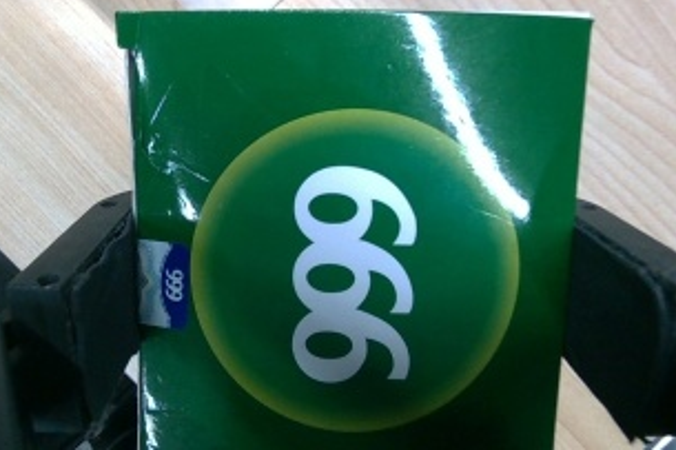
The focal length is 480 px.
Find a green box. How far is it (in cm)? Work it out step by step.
Location: (357, 138)
Edges: (137, 230), (569, 228)
Apparent size = sqrt((569 - 137)**2 + (230 - 228)**2) = 432 px
True size ~ 7.2 cm
Depth = focal length * true size / apparent size = 480 * 7.2 / 432 = 8.0 cm
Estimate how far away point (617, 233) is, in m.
0.076
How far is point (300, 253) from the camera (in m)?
0.080
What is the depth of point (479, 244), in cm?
7.9
